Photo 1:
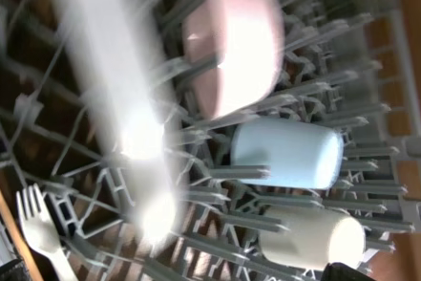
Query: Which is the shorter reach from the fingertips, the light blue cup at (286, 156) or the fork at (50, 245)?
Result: fork
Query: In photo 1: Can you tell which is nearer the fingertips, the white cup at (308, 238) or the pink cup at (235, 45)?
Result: pink cup
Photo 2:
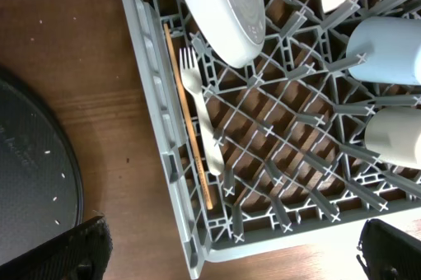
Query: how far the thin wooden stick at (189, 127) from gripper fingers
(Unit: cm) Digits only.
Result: 25.3
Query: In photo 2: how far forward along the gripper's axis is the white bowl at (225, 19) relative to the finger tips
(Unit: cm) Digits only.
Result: 13.4
